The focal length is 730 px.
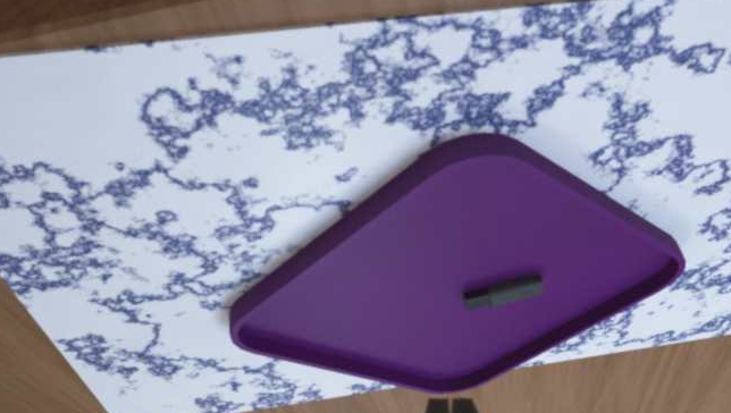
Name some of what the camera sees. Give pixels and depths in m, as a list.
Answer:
- plug (504, 292): 0.347 m
- tray (446, 254): 0.324 m

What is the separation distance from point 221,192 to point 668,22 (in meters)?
0.165

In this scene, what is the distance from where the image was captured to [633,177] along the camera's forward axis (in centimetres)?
30.3

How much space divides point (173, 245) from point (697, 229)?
24.1 centimetres

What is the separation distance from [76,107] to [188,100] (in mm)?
33

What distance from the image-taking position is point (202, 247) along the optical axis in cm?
29.7

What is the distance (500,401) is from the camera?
1.628 feet

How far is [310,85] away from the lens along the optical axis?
0.234 metres

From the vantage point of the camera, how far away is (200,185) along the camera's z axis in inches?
10.45

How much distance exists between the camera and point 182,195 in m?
0.269

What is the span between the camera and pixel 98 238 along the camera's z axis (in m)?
0.282

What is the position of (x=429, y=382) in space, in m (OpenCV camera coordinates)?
(0.038, 0.103, 0.430)

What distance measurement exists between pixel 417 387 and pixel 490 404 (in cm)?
10.1

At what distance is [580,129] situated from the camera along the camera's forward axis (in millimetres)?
272

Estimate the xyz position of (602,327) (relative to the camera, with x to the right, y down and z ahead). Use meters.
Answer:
(0.137, 0.070, 0.421)
